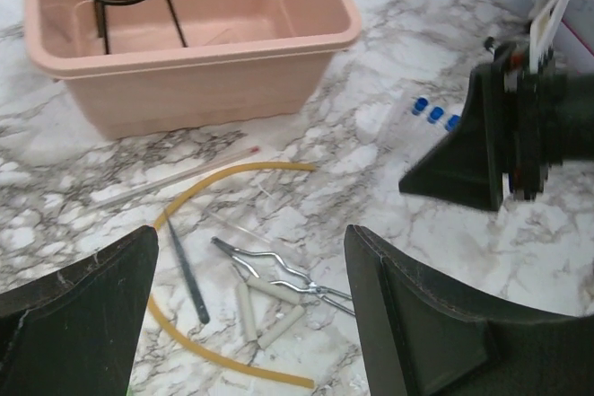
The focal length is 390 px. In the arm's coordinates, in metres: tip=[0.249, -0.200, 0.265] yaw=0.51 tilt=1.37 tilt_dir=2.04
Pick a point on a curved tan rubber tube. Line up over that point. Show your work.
Curved tan rubber tube: at (211, 356)
Going straight down, the gripper lands at: (220, 329)
Error right in the image ≈ -0.007 m
Error up in the image ≈ -0.023 m
Image right, in the arm's axes = (cos(yaw), sin(yaw)) = (cos(0.51), sin(0.51)) = (0.873, 0.488)
Image up, in the arm's axes = (-sin(yaw), cos(yaw)) = (-0.488, 0.873)
Move = error right × image right + error up × image up = -0.007 × (0.873, 0.488) + (-0.023) × (-0.488, 0.873) = (0.005, -0.023) m
Goal = tip + move = (0.249, -0.200) + (0.005, -0.023) = (0.254, -0.223) m
Distance to move = √(0.005² + (-0.023)²) = 0.024 m
Lined up already (within 0.02 m)? 0.024 ≥ 0.02, so no
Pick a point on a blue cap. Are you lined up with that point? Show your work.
Blue cap: at (435, 113)
Going straight down, the gripper lands at: (220, 329)
Error right in the image ≈ 0.214 m
Error up in the image ≈ 0.208 m
Image right, in the arm's axes = (cos(yaw), sin(yaw)) = (cos(0.51), sin(0.51)) = (0.873, 0.488)
Image up, in the arm's axes = (-sin(yaw), cos(yaw)) = (-0.488, 0.873)
Move = error right × image right + error up × image up = 0.214 × (0.873, 0.488) + 0.208 × (-0.488, 0.873) = (0.085, 0.286) m
Goal = tip + move = (0.249, -0.200) + (0.085, 0.286) = (0.334, 0.086) m
Distance to move = √(0.085² + 0.286²) = 0.298 m
Lined up (within 0.02 m)? 0.298 ≥ 0.02, so no
